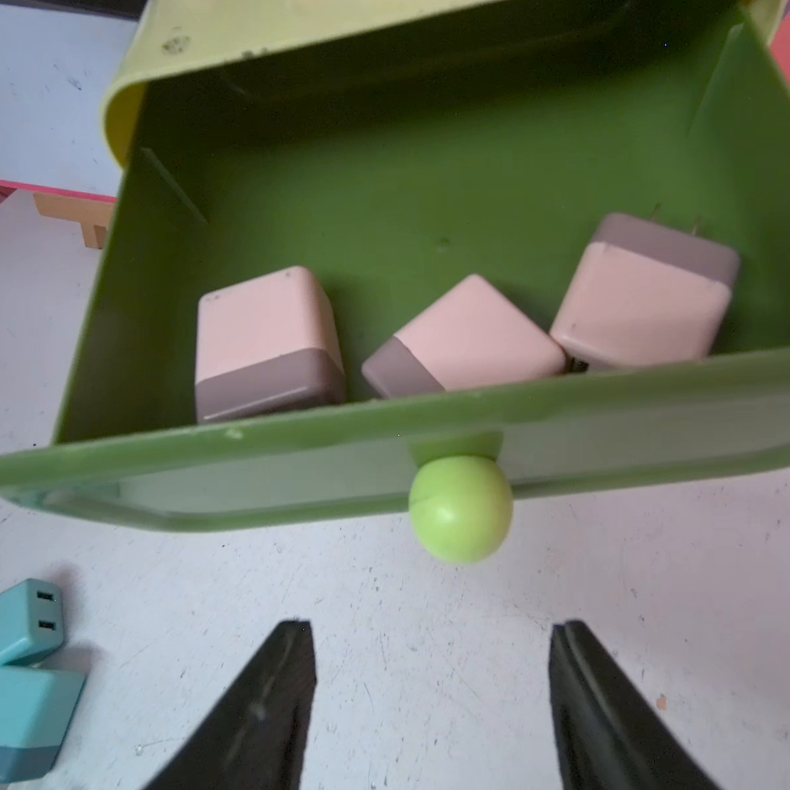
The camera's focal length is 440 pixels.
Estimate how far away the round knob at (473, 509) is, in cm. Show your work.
True size ~ 2.2 cm
Edge pixels: (409, 509), (513, 509)
Apparent size = 513 - 409 = 104 px
Distance from the camera = focal length * true size / apparent size = 440 * 2.2 / 104 = 9.3 cm
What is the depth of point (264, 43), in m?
0.125
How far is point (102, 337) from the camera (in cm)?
12.4
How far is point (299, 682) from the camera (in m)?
0.079
